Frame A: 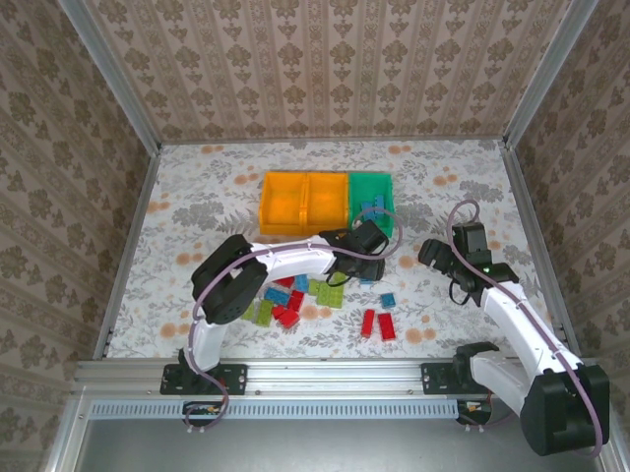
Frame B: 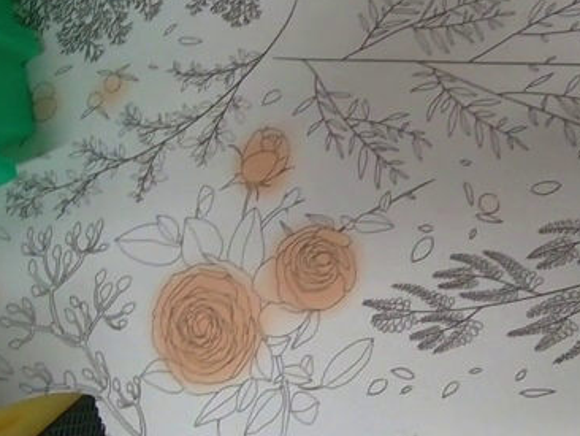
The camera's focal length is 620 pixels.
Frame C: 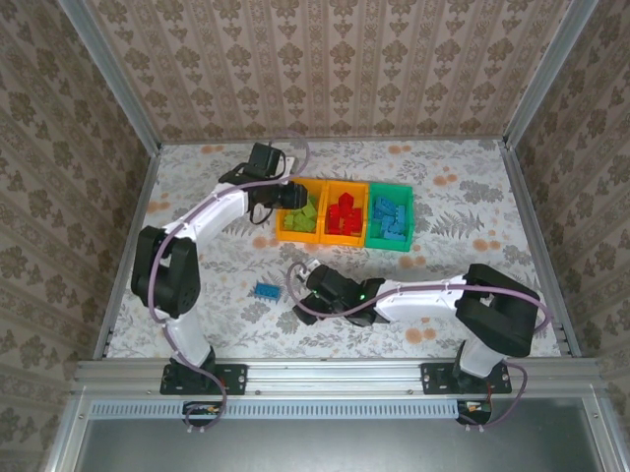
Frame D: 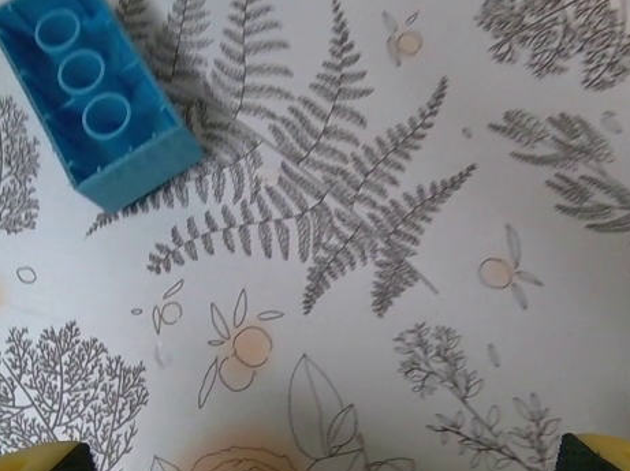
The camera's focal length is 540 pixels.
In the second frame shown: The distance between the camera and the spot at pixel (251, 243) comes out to 20.3 centimeters.
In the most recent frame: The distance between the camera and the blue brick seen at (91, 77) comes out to 14.9 centimeters.
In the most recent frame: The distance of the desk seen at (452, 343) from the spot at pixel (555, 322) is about 2.7 centimeters.
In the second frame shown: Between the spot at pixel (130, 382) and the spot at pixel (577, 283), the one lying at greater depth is the spot at pixel (130, 382).
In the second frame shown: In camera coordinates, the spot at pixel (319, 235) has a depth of 19.4 centimeters.
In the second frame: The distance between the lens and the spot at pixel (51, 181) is 23.6 centimeters.
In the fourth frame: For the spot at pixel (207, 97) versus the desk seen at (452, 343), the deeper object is the spot at pixel (207, 97).
